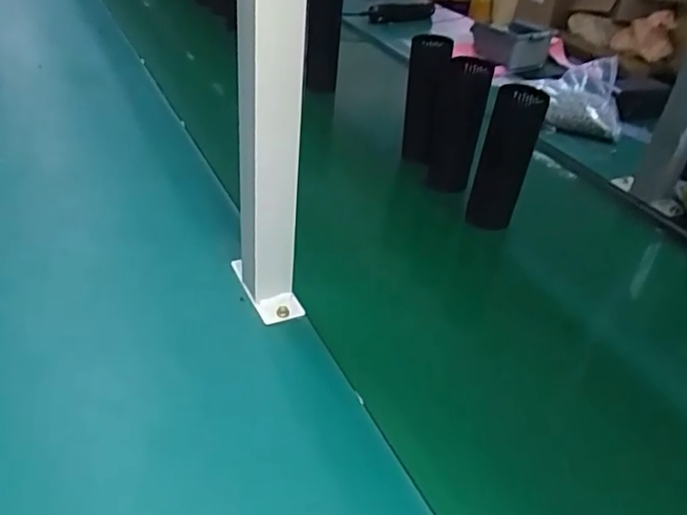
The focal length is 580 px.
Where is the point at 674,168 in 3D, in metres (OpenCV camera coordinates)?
(0.418, -0.113, 0.730)

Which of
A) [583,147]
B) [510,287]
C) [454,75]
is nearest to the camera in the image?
[454,75]

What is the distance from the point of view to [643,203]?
0.76m

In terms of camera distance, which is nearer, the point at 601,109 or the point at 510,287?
the point at 510,287

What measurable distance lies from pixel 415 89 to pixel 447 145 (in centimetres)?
8.4

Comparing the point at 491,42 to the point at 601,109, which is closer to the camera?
the point at 601,109

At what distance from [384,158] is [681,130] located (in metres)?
0.38

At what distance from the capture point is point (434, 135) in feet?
2.54

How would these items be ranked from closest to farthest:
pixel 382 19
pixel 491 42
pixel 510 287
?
pixel 510 287 < pixel 491 42 < pixel 382 19

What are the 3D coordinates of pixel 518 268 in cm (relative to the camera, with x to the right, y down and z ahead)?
(23.3, 1.5, 77.0)

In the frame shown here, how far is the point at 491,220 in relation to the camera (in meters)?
0.69

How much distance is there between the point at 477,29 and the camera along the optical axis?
1181mm

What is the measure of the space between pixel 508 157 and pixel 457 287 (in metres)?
0.23

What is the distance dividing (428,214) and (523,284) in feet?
0.53

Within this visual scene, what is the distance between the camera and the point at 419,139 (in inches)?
31.15

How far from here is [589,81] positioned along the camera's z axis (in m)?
0.94

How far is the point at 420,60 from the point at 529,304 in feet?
1.16

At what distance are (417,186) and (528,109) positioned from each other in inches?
8.52

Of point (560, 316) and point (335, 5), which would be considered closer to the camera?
point (560, 316)

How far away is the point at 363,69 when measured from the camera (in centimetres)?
146.3

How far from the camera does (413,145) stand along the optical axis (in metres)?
0.80

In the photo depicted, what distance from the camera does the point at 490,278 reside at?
2.571ft

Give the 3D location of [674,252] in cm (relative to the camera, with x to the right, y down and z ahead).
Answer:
(44.9, -0.7, 78.3)
